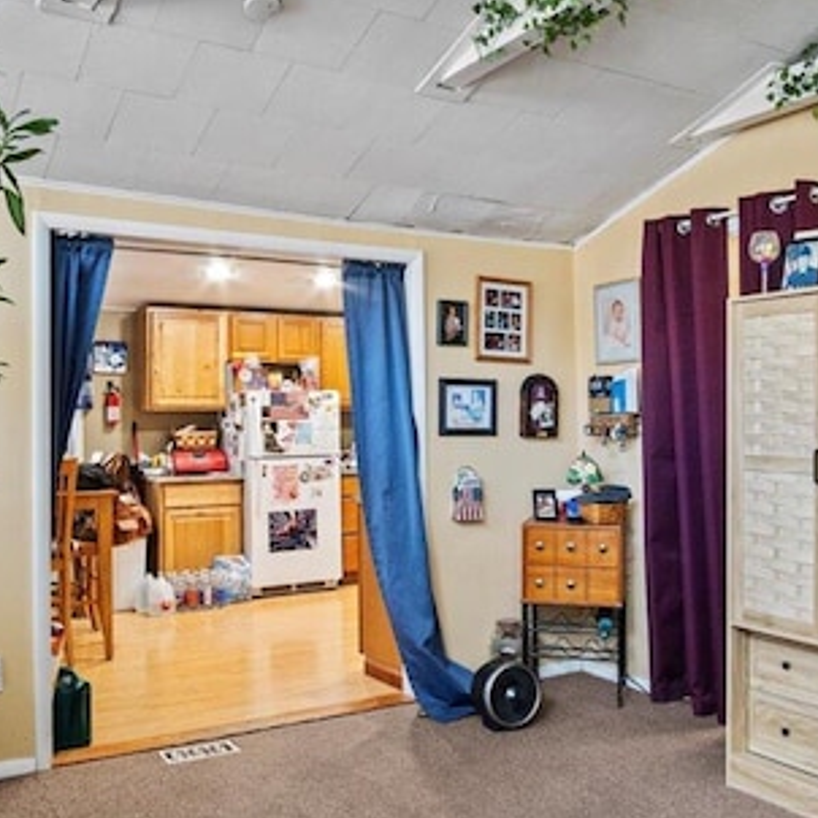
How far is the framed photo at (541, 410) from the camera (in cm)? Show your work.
Opposite edges: (539, 373), (539, 439)
Actual size: about 31.8 cm
Apparent size = 439 - 373 = 66 px
Focal length: about 910 px
Depth = focal length * actual size / apparent size = 910 * 31.8 / 66 = 438.5 cm
